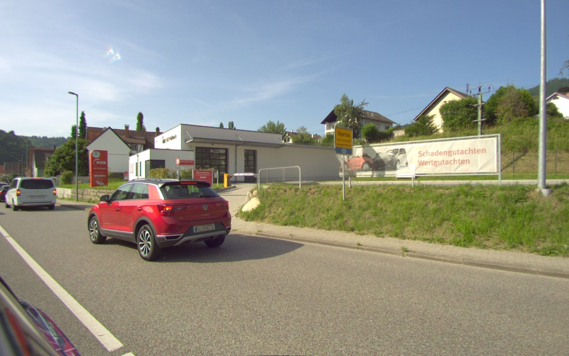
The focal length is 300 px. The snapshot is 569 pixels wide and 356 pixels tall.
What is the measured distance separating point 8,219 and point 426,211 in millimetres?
16580

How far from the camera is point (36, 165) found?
7074 cm

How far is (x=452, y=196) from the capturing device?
747 cm

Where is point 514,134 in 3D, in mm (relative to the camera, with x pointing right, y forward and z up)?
(28203, 35611, 4966)

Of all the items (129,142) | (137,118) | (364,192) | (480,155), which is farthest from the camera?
(137,118)

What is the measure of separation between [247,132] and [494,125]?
38.1m

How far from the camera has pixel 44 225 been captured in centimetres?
1117

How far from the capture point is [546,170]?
6.56 metres

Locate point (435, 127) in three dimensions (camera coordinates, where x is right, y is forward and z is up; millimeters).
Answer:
(24780, 47092, 7637)

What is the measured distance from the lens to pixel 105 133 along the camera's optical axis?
49707mm

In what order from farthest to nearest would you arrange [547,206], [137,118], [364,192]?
[137,118], [364,192], [547,206]

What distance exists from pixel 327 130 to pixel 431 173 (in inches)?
2682

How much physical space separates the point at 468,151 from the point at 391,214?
254 centimetres

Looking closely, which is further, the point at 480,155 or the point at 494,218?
the point at 480,155

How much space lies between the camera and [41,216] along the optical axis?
14.6 metres

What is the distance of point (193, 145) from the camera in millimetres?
32113

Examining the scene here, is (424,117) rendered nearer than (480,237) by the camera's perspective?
No

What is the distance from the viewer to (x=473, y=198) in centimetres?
708

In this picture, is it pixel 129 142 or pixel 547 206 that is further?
pixel 129 142

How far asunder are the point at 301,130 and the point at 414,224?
206 feet

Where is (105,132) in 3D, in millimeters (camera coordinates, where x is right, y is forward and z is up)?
(-29328, 49716, 7232)

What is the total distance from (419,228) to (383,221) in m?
0.92

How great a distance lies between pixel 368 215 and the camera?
816 cm
